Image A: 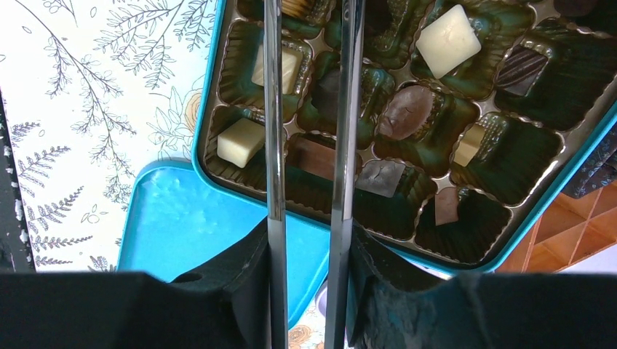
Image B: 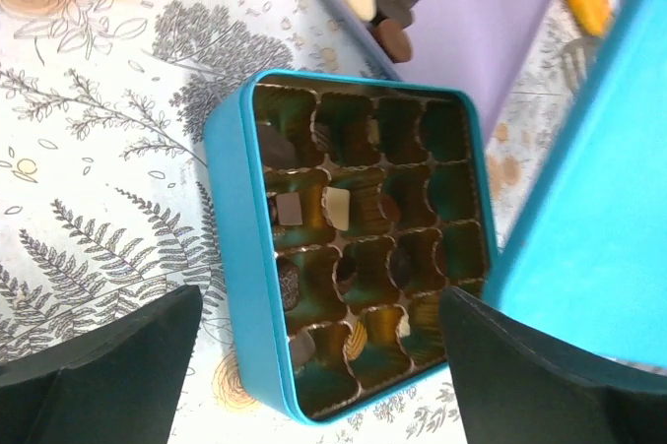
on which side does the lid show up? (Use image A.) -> left
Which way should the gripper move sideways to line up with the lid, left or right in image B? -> right
